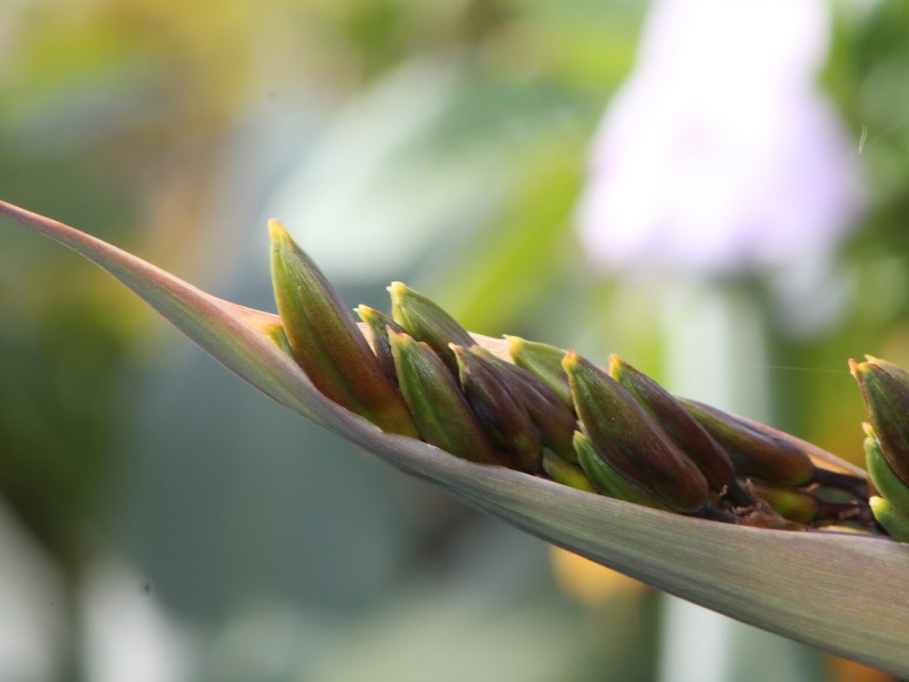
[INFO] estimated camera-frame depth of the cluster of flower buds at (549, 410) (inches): 8.1
